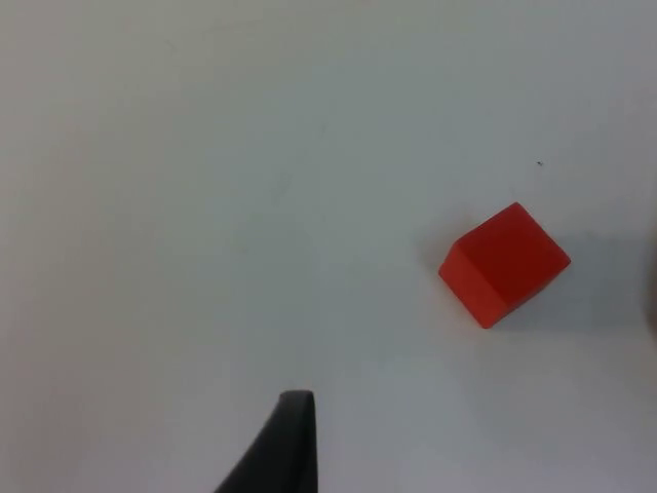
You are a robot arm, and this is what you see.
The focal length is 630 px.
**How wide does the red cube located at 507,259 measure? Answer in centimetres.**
~6.4cm

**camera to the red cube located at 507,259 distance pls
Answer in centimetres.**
~36.1cm

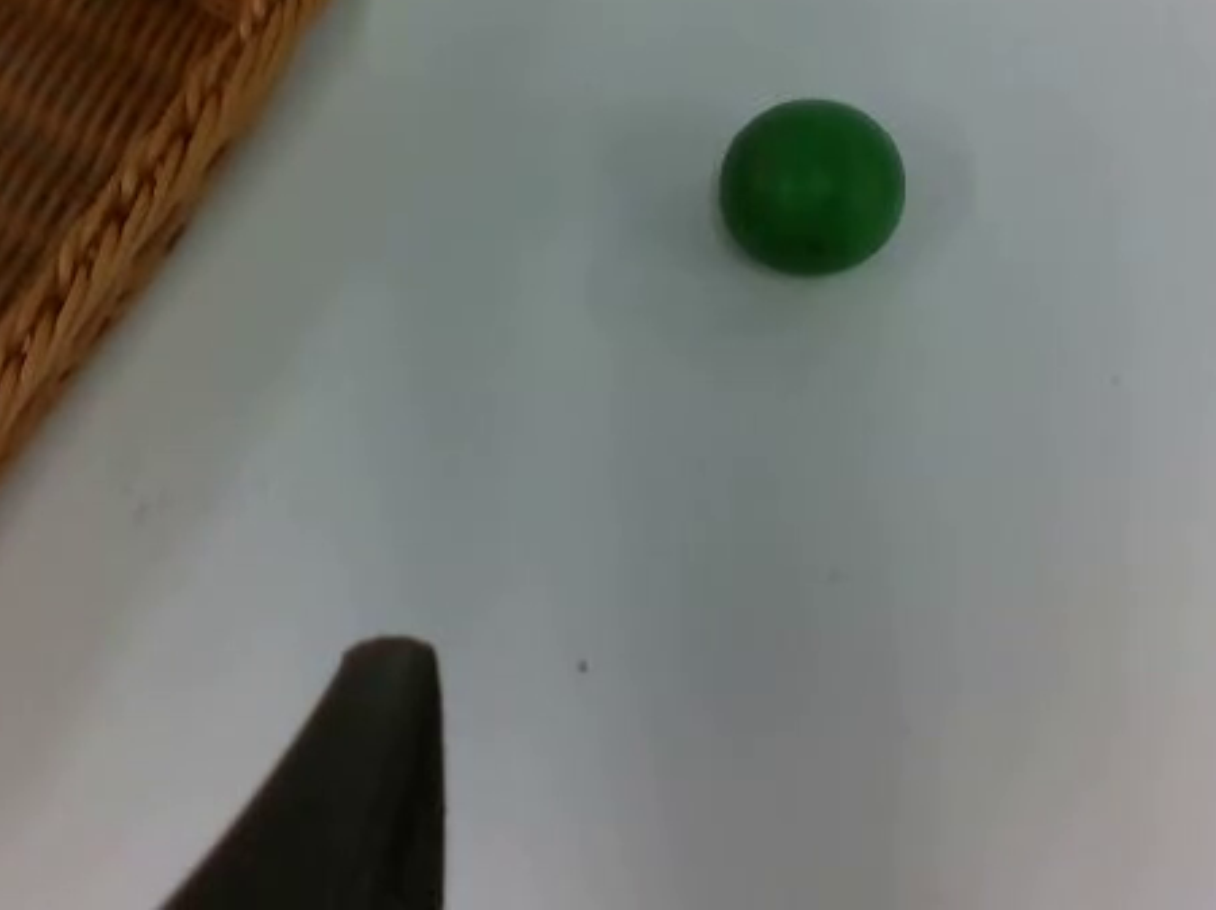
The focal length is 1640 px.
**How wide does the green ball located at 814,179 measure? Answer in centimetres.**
~4.3cm

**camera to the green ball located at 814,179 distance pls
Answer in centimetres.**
~38.4cm

